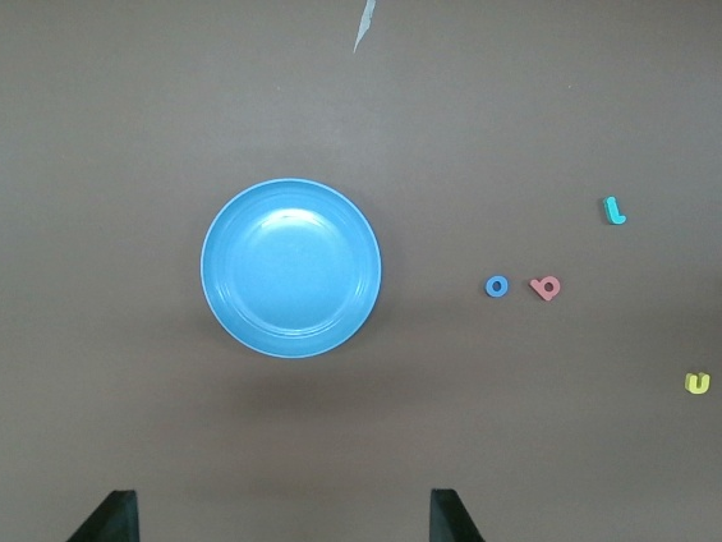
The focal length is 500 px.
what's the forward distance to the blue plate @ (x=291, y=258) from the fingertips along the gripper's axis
About 0.403 metres.
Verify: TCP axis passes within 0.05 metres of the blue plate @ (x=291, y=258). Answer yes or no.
No.
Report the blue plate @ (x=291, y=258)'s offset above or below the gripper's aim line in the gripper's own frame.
Up: 0.087 metres.
